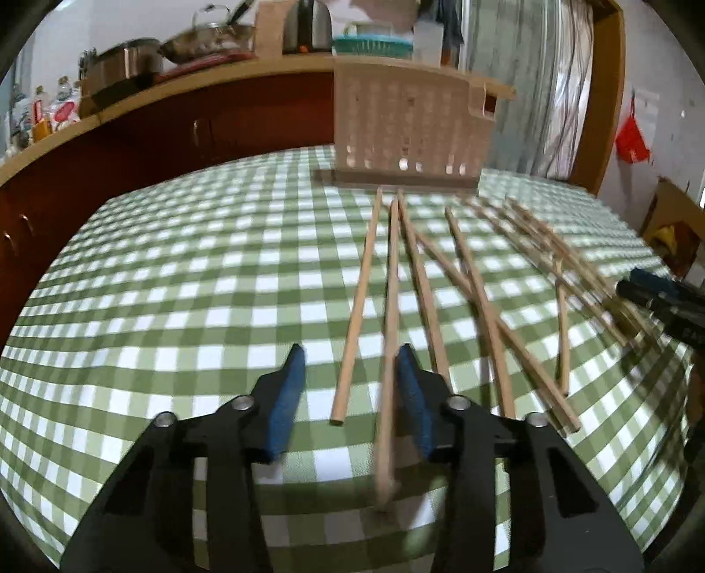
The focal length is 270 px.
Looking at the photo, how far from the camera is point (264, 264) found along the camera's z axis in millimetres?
185

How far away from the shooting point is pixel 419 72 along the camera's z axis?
19.5cm

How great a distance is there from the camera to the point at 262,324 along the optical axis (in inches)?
5.74

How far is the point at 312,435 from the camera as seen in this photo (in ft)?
0.337

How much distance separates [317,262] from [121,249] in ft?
0.682

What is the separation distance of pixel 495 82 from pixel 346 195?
588 mm

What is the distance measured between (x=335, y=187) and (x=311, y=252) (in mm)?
125

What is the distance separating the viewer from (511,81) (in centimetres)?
107.4

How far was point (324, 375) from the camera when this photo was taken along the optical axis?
0.125 metres

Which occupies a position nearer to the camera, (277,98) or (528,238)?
(528,238)

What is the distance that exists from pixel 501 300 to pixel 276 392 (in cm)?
15.5

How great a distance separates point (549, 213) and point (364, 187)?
263 millimetres

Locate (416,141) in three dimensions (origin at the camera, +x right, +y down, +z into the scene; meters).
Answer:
(0.066, -0.148, 0.249)

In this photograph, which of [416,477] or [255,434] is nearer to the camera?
[255,434]

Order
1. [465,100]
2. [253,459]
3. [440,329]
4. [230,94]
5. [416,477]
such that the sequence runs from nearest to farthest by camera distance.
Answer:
1. [253,459]
2. [416,477]
3. [440,329]
4. [465,100]
5. [230,94]

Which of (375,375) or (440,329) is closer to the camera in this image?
(375,375)

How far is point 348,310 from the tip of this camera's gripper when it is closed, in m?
0.033

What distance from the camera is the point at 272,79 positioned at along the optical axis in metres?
0.456

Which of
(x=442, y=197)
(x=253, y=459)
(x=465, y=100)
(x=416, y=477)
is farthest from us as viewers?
(x=442, y=197)

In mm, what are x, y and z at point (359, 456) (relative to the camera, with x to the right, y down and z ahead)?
(3, 71, 97)

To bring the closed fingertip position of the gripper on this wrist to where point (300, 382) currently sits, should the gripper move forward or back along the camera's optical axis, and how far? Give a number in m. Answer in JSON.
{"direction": "back", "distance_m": 0.020}

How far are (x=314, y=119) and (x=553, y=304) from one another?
1.944 feet

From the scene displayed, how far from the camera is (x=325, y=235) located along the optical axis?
0.216 meters

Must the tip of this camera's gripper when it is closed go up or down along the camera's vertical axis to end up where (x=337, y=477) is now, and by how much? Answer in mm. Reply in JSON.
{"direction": "down", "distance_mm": 43}

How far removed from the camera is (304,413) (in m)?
0.110

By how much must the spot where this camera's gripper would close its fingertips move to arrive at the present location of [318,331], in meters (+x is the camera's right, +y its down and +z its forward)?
(-0.018, -0.010, 0.014)

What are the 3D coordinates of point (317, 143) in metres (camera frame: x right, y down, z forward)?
(-0.082, -0.334, 0.582)
